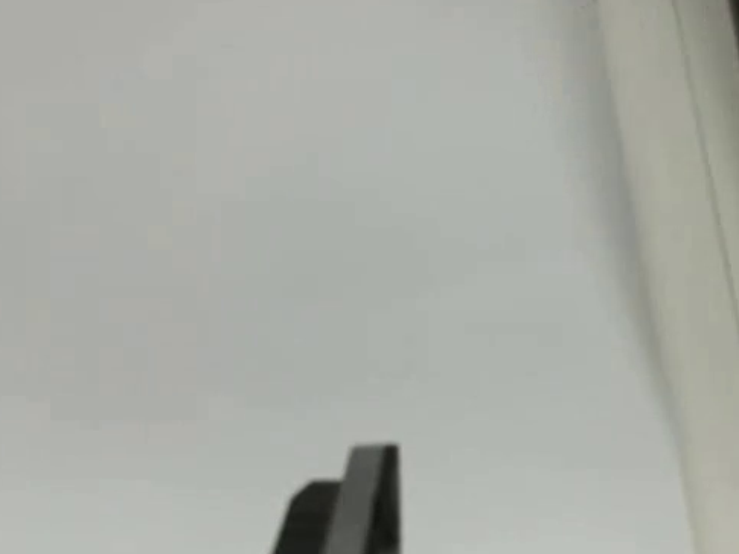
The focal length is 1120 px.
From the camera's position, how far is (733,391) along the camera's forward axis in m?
0.305

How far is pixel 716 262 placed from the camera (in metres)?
0.318

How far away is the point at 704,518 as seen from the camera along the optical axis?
300 millimetres

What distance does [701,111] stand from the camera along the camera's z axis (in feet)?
1.094

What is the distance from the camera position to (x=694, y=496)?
0.304 meters

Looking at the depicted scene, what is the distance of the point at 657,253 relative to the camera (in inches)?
12.94
